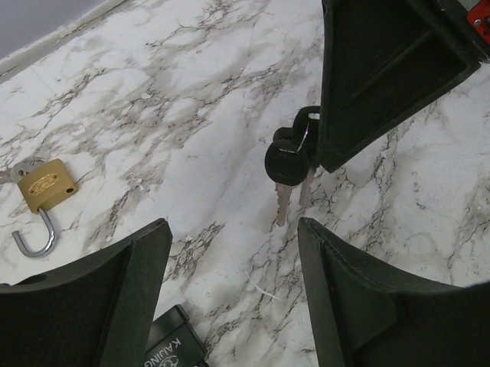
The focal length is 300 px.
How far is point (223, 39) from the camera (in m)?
0.389
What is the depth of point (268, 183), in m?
0.314
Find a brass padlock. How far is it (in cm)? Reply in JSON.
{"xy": [48, 185], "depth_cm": 30.0}
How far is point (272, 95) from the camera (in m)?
0.354
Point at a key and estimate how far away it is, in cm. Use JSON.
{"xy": [286, 160], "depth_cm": 17.3}
